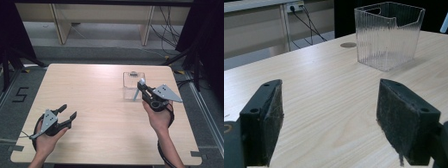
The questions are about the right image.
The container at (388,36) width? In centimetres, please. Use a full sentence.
The container at (388,36) is roughly 12.8 cm across.

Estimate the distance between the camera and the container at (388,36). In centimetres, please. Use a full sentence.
In this image, the depth of the container at (388,36) is roughly 33.3 cm.

